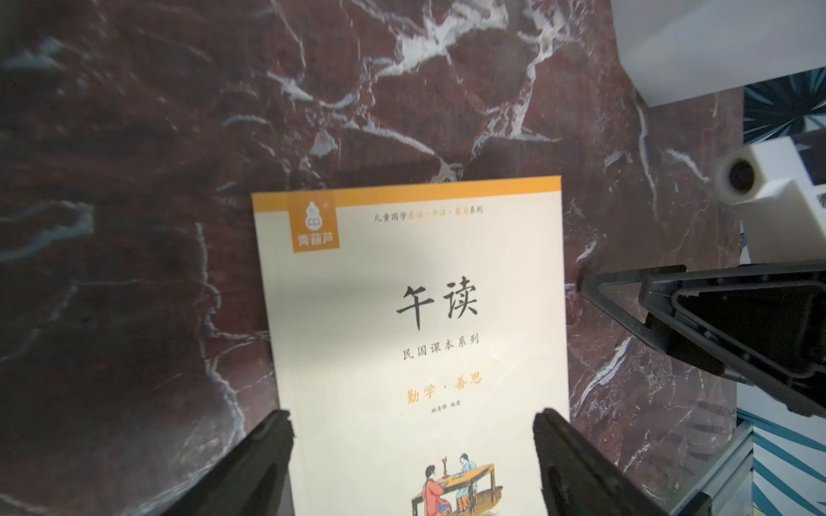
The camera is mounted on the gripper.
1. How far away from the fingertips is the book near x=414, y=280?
7.8 cm
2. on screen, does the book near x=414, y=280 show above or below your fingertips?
above
